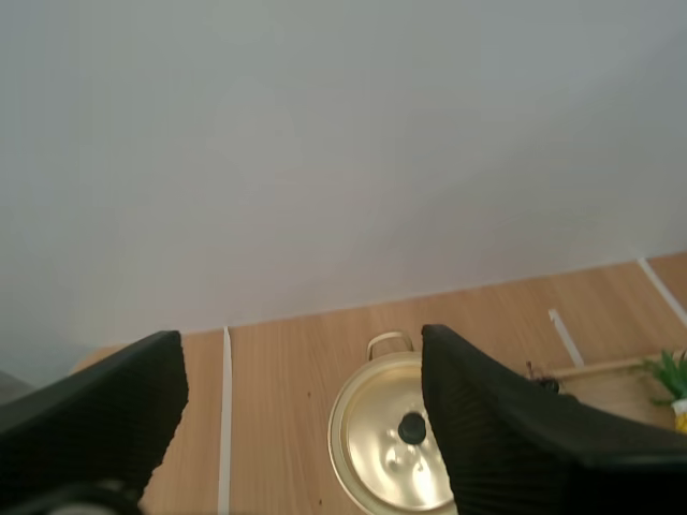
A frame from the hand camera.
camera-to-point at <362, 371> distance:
46.4 centimetres
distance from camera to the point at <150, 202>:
40.0 centimetres
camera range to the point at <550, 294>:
59.0 centimetres
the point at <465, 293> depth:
60.3 centimetres
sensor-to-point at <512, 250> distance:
55.1 centimetres
